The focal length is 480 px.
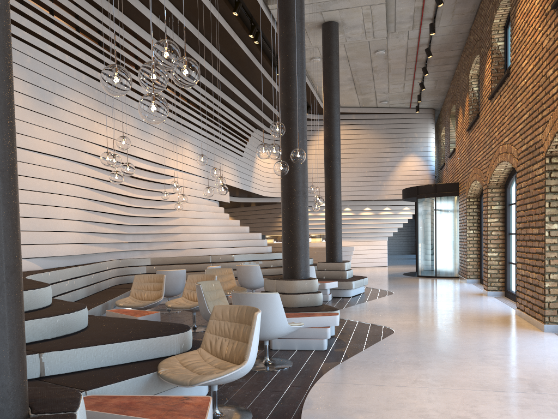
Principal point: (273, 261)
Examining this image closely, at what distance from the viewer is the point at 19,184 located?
6.24 m

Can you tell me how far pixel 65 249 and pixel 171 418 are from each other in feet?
17.9

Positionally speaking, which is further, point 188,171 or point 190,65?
point 188,171

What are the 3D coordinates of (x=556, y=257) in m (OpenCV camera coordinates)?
(3.54, -0.05, 6.02)

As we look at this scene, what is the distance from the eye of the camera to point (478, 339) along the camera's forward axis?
5.78 m

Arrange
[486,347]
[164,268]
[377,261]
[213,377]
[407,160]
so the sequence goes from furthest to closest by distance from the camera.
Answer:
[377,261], [407,160], [164,268], [486,347], [213,377]

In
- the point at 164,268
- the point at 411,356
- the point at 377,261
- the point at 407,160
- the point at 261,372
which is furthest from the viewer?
the point at 377,261

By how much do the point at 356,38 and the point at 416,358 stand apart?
30.0 feet

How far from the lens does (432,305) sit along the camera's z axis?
8.69 m

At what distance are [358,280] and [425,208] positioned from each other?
5340 mm

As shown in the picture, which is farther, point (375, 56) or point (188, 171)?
point (375, 56)

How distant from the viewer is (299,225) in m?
6.49

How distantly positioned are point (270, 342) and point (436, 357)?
1.80 meters

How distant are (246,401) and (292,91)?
4.29 metres

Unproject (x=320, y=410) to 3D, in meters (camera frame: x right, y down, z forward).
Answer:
(0.34, 1.08, 3.50)

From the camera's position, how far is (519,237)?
7.24 m

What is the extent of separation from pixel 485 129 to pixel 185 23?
21.2 feet

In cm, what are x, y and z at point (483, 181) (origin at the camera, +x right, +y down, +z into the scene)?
(443, -168, 1016)

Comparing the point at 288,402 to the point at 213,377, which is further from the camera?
the point at 288,402

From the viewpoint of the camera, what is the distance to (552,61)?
566 cm

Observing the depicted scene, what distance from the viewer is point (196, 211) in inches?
456

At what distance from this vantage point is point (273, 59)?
12.9 m

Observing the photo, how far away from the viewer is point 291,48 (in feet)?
20.9
